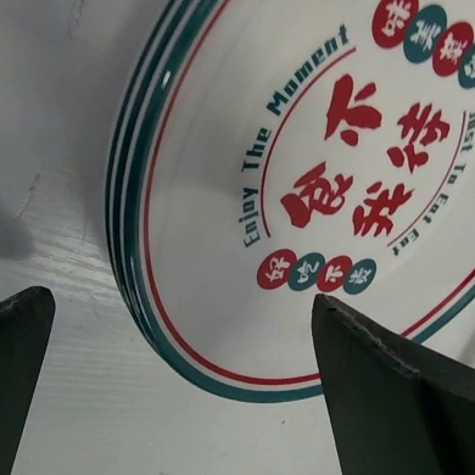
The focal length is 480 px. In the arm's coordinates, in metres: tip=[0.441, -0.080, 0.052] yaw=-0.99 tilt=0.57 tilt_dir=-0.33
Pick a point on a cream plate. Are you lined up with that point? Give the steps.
Cream plate: pixel (353, 127)
Spot straight below the gripper: (141, 251)
Error right in the image ≈ 0.073 m
Error up in the image ≈ 0.042 m
Image right, in the arm's axes = (cos(yaw), sin(yaw)) = (cos(-0.99), sin(-0.99)) = (0.549, -0.836)
Image up, in the arm's axes = (-sin(yaw), cos(yaw)) = (0.836, 0.549)
Move = error right × image right + error up × image up = 0.073 × (0.549, -0.836) + 0.042 × (0.836, 0.549) = (0.075, -0.038) m
Target = tip + move = (0.441, -0.080) + (0.075, -0.038) = (0.516, -0.118) m
Distance to move = √(0.075² + (-0.038)²) = 0.084 m
Lined up (within 0.02 m)? 0.084 ≥ 0.02, so no
